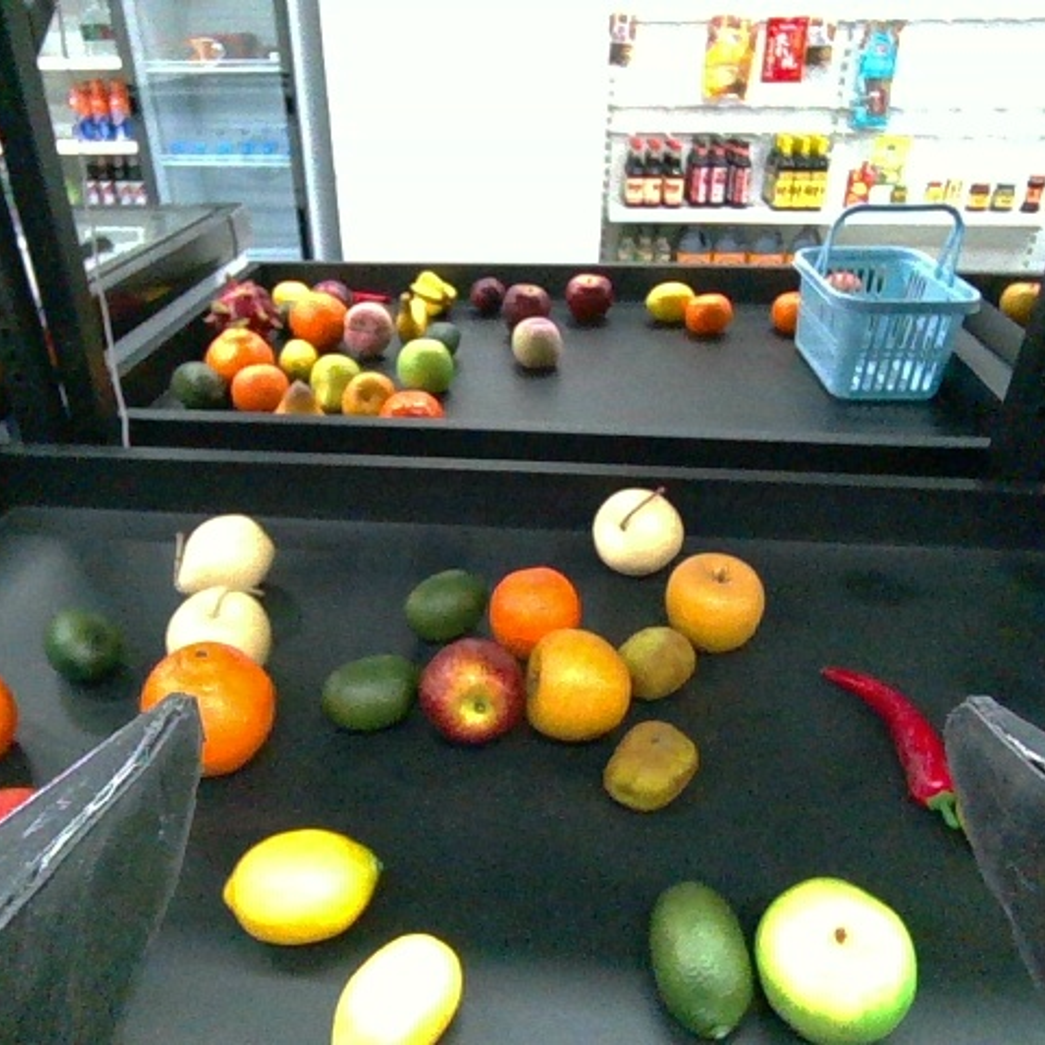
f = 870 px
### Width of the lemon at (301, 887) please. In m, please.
Maybe 0.080 m.

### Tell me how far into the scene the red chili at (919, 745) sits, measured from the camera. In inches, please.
Depth: 25.3 in.

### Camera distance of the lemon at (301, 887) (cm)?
The lemon at (301, 887) sits about 52.4 cm away.

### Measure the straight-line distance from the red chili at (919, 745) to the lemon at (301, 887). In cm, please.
approx 45.4 cm

